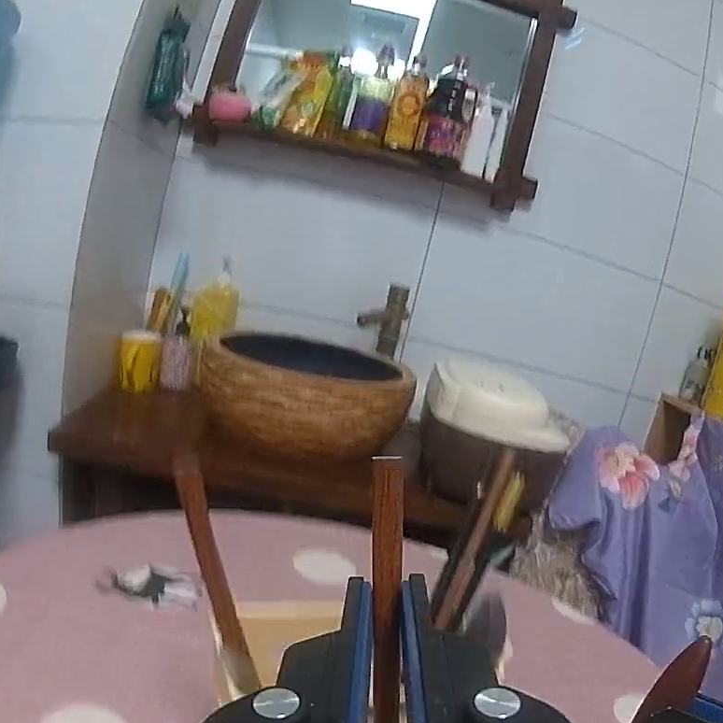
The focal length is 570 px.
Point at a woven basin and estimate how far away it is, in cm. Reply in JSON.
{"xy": [294, 395], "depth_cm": 84.3}
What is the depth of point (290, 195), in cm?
113.8
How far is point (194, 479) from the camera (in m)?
0.24
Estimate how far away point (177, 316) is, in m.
1.11
